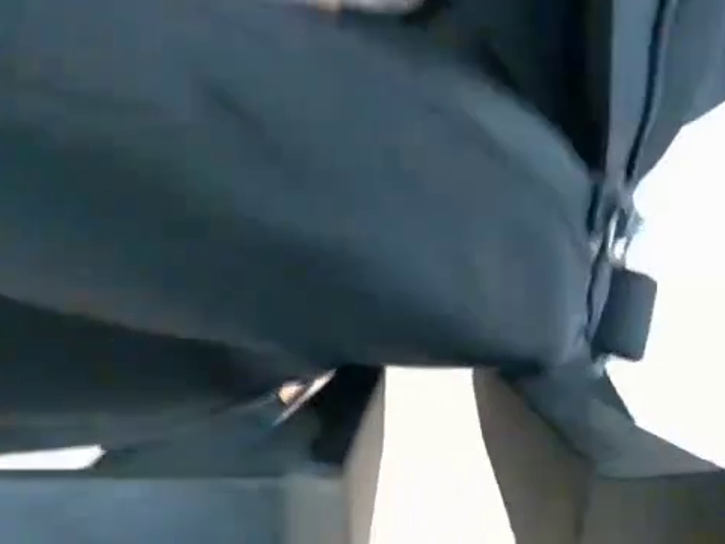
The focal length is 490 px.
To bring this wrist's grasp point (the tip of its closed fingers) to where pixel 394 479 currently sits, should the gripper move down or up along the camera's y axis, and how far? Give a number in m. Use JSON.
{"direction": "down", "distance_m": 0.047}

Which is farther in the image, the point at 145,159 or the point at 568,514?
the point at 145,159

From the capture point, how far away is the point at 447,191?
91 millimetres

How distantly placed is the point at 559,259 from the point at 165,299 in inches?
2.88

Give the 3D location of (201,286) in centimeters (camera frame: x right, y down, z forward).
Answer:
(-2.8, 0.3, 8.7)

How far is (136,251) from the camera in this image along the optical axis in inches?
3.36

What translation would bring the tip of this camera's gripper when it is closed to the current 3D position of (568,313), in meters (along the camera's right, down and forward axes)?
(0.024, -0.012, -0.018)

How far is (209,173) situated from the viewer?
85mm

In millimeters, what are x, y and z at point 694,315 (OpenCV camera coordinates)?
(116, 15, 165)

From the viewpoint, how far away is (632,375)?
164 millimetres

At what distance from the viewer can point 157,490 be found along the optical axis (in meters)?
0.035

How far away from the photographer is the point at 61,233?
0.277 feet

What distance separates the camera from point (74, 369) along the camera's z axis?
108 millimetres

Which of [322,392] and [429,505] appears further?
[429,505]

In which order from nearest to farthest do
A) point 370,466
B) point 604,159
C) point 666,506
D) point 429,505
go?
point 666,506
point 370,466
point 604,159
point 429,505

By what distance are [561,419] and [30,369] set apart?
108 millimetres

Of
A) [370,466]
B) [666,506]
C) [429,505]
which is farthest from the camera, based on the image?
[429,505]

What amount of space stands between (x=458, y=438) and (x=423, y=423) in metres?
0.012

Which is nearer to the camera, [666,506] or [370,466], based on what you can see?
[666,506]

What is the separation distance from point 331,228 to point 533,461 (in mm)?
50

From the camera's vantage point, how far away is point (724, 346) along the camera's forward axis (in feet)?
0.541

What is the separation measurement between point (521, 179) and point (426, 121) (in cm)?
2.2

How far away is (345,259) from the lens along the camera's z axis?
8.6 cm

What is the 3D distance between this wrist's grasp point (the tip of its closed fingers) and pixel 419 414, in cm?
5.6

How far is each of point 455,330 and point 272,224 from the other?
37 millimetres

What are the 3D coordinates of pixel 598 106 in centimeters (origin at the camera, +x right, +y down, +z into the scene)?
(4.9, -3.4, 9.8)

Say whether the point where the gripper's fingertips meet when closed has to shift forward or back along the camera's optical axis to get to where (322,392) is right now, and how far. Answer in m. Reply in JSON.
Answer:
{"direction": "back", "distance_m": 0.029}
